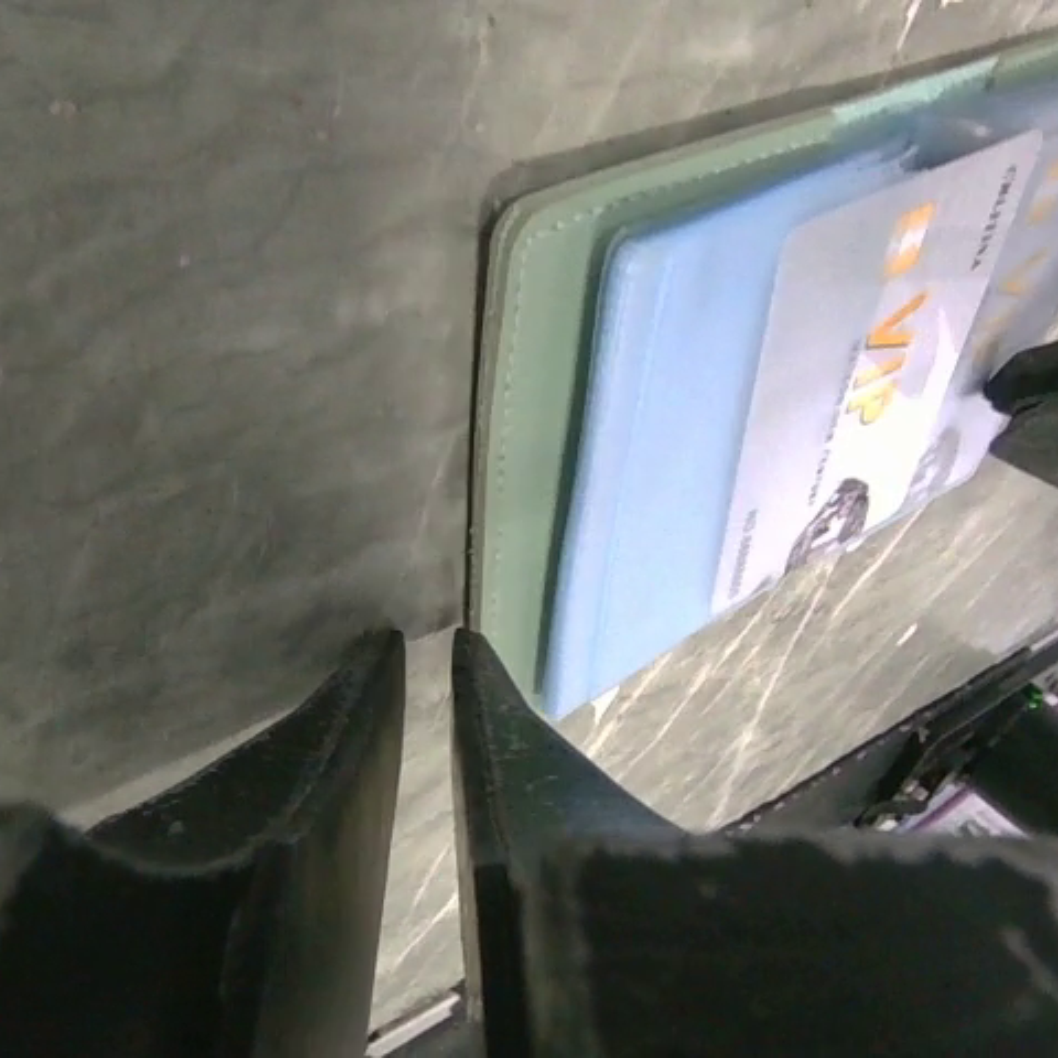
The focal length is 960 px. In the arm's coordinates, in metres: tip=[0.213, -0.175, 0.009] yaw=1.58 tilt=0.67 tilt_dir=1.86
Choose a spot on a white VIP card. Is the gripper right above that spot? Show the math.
White VIP card: at (884, 265)
Going straight down, the gripper lands at: (407, 634)
Gap right in the picture ≈ 0.080 m
Gap up in the picture ≈ 0.046 m
Picture right, in the arm's axes = (cos(yaw), sin(yaw)) = (cos(1.58), sin(1.58)) = (-0.009, 1.000)
Picture up, in the arm's axes = (-sin(yaw), cos(yaw)) = (-1.000, -0.009)
Move = gap right * picture right + gap up * picture up = 0.080 * (-0.009, 1.000) + 0.046 * (-1.000, -0.009) = (-0.047, 0.080) m
New position = tip + move = (0.213, -0.175) + (-0.047, 0.080) = (0.166, -0.095) m
Length of the move = sqrt((-0.047)^2 + 0.080^2) = 0.093 m
Lined up (within 0.02 m)? 0.093 >= 0.02, so no
